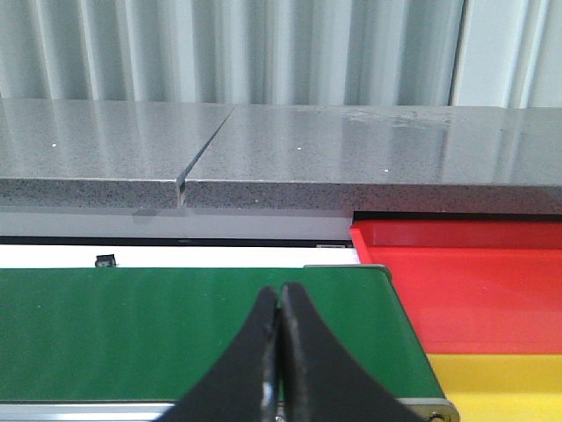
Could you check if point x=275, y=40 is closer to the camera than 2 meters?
yep
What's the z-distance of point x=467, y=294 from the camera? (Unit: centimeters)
about 47.3 centimeters
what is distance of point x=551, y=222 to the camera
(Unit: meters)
about 0.563 meters
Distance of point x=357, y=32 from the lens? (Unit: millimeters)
about 1062 millimeters
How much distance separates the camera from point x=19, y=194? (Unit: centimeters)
about 54.1 centimeters
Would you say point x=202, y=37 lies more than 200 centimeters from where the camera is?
nope
